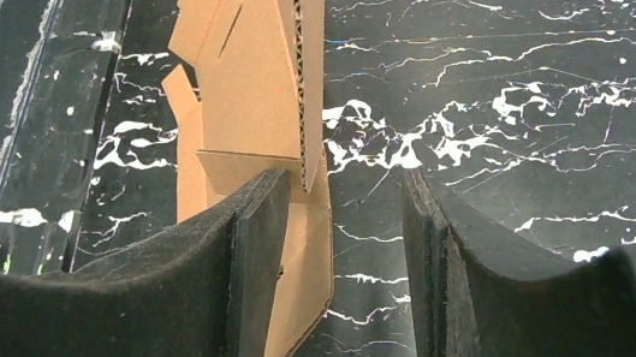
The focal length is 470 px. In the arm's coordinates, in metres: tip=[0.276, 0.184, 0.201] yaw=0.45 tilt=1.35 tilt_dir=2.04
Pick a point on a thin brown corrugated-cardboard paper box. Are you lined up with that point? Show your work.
Thin brown corrugated-cardboard paper box: at (251, 1)
Going straight down, the gripper lands at: (368, 277)
Offset right in the picture: about -0.066 m
Offset up in the picture: about 0.151 m
Picture right, in the arm's axes = (cos(yaw), sin(yaw)) = (cos(0.45), sin(0.45)) = (0.900, 0.435)
Picture up, in the arm's axes = (-sin(yaw), cos(yaw)) = (-0.435, 0.900)
Move = offset right * picture right + offset up * picture up = -0.066 * (0.900, 0.435) + 0.151 * (-0.435, 0.900) = (-0.125, 0.107) m
New position = tip + move = (0.276, 0.184) + (-0.125, 0.107) = (0.151, 0.291) m
Distance to move = sqrt((-0.125)^2 + 0.107^2) = 0.165 m
Lined up (within 0.02 m)? 0.165 >= 0.02, so no
